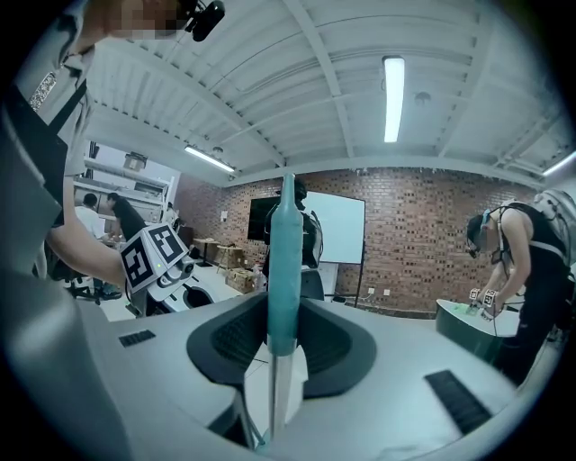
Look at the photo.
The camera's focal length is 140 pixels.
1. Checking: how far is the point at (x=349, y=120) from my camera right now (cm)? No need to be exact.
156cm
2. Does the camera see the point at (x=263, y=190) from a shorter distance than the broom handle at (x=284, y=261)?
no
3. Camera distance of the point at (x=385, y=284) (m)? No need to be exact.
1.73m
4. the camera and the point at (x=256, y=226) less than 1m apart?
no
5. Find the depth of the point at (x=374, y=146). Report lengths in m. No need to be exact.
1.94m
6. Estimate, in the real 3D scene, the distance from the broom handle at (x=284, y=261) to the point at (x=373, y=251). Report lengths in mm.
2332mm
